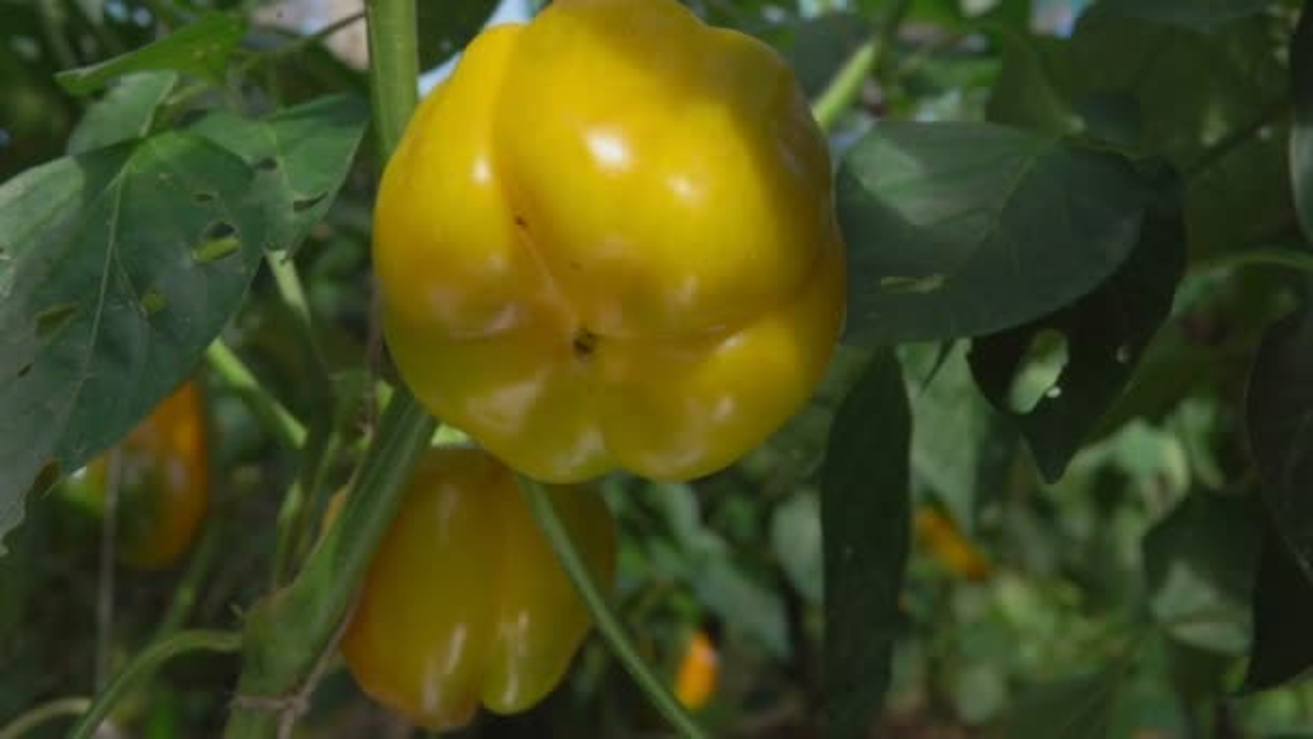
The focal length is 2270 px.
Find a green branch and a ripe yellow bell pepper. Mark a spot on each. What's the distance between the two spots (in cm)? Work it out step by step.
Green branch: at (255, 394), depth ≈ 68.6 cm
Ripe yellow bell pepper: at (471, 595), depth ≈ 65.1 cm
Offset in the image plane ≈ 8.9 cm
Depth offset = 68.6 − 65.1 = 3.5 cm
Distance = √(offset in the image plane² + depth offset²) = √(8.9² + 3.5²) = 9.6 cm
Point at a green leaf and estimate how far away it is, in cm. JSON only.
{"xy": [977, 227], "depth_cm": 55.4}
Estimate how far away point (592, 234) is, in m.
0.531
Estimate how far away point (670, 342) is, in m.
0.552
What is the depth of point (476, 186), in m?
0.540
